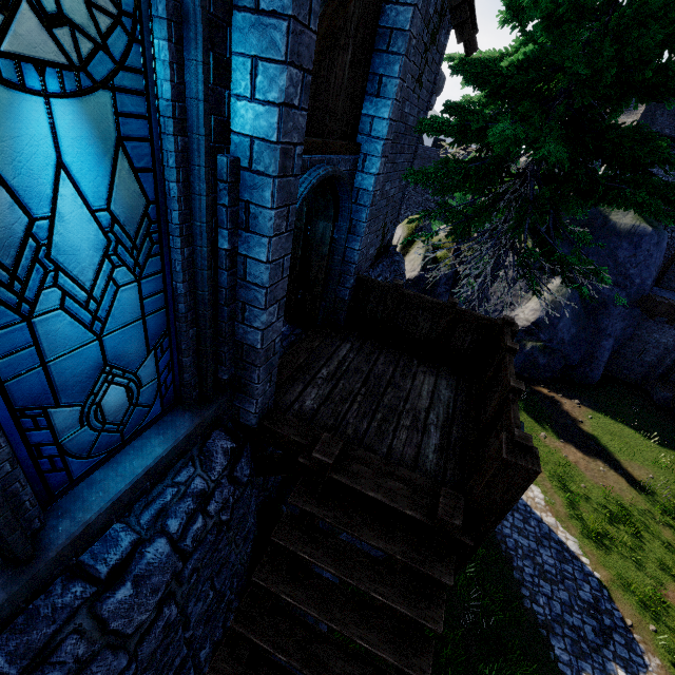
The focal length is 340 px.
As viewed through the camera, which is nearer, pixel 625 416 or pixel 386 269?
pixel 386 269

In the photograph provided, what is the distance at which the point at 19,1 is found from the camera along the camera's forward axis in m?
1.40

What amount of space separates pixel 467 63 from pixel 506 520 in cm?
1451

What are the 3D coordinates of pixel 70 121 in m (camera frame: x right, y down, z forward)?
(-1.36, -1.09, 1.71)

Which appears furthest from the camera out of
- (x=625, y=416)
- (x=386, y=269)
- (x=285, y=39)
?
(x=625, y=416)

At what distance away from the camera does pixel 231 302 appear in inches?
131

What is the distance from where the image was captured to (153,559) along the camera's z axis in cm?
301

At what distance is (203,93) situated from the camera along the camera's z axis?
2162mm

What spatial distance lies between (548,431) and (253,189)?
65.4 feet

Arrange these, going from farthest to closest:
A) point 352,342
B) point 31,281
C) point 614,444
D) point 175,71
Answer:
1. point 614,444
2. point 352,342
3. point 175,71
4. point 31,281

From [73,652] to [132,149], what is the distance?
3.54 meters

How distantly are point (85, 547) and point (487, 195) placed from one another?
29.0 ft

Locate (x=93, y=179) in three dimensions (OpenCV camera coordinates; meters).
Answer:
(-1.38, -0.89, 1.91)

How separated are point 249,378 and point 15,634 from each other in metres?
2.52

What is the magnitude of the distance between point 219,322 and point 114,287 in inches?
46.9

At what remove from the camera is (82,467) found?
2.57 meters

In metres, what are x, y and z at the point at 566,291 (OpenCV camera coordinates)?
(14.07, -2.81, 20.70)

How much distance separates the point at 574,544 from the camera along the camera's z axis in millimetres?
12555

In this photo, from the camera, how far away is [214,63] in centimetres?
230

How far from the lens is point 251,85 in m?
2.45

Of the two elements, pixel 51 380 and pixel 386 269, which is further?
pixel 386 269

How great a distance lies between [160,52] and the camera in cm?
197

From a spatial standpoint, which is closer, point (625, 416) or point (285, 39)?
point (285, 39)
